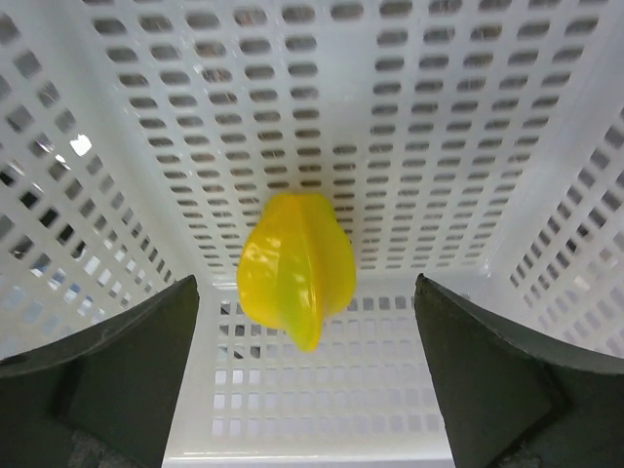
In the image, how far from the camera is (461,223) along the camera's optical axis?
0.207 meters

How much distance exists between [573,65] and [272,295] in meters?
0.148

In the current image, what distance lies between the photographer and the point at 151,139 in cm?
16.1

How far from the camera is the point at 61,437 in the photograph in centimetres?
6.8

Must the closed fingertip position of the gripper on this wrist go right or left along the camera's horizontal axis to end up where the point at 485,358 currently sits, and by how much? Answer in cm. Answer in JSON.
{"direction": "right", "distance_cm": 4.4}

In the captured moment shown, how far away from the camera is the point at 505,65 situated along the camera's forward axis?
0.137 meters

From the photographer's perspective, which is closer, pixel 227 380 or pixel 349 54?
pixel 349 54

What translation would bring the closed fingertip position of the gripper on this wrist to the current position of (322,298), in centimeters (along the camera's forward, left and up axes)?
(1.8, -0.7, -0.7)

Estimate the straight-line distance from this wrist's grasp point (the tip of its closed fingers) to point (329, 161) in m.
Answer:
0.060

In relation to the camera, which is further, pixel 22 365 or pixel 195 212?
pixel 195 212

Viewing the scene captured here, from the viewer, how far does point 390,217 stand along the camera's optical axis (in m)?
0.202

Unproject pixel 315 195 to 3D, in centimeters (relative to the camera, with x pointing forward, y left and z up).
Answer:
(18.3, -0.3, 1.9)

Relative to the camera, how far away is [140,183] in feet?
0.578

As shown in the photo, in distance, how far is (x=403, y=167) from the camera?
17.5 cm

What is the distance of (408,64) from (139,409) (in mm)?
139

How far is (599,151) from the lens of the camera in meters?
0.153

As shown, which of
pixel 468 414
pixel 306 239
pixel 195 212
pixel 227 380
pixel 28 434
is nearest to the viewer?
pixel 28 434

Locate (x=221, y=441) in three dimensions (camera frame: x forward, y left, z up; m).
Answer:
(0.219, 0.051, -0.119)

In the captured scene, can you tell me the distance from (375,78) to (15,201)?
13.1 centimetres

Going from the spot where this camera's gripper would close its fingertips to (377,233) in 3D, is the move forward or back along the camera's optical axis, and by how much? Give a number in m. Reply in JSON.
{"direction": "forward", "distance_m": 0.064}

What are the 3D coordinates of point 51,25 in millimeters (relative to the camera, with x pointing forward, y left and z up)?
(117, 80, 65)

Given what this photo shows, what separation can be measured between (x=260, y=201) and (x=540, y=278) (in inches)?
6.05

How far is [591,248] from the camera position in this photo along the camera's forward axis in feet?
0.547

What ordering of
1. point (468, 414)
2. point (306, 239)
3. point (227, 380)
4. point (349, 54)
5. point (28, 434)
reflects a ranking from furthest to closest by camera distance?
1. point (227, 380)
2. point (306, 239)
3. point (349, 54)
4. point (468, 414)
5. point (28, 434)

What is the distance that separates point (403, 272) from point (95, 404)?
197mm

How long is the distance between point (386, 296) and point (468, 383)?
0.147m

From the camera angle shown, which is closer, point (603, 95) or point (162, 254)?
point (603, 95)
